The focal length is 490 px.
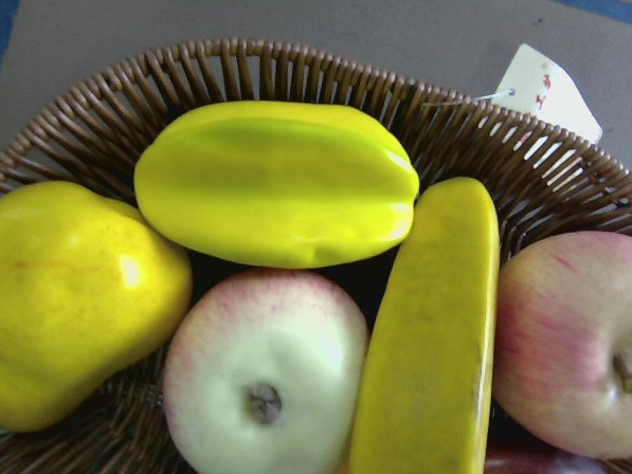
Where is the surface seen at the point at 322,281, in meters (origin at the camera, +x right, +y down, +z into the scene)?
(0.002, 0.016, 0.174)

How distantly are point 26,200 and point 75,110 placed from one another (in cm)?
4.8

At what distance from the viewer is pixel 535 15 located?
0.791ft

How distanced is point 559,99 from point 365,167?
0.360 feet

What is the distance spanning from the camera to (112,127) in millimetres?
196

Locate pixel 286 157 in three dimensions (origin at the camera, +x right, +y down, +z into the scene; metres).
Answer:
(-0.010, -0.026, 0.162)

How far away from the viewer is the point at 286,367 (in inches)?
6.01

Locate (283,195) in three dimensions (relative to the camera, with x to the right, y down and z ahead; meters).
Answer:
(-0.011, -0.014, 0.164)

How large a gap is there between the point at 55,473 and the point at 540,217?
23.3 cm

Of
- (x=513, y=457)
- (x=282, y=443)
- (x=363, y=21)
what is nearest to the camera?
(x=282, y=443)

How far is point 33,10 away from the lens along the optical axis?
0.224m

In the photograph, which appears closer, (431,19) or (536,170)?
(536,170)

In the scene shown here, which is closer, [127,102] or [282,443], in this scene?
[282,443]

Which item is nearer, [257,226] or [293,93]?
[257,226]

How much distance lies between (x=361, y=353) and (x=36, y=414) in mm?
115

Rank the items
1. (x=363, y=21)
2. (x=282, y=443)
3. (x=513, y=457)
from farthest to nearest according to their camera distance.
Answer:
(x=363, y=21) > (x=513, y=457) > (x=282, y=443)

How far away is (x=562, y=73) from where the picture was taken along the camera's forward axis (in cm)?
21.3

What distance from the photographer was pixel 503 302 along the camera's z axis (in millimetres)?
176

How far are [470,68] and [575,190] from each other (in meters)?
0.078

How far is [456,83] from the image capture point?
0.238m

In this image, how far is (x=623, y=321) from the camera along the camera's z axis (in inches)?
6.27

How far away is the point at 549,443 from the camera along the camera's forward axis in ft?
0.581

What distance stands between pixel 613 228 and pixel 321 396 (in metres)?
0.148
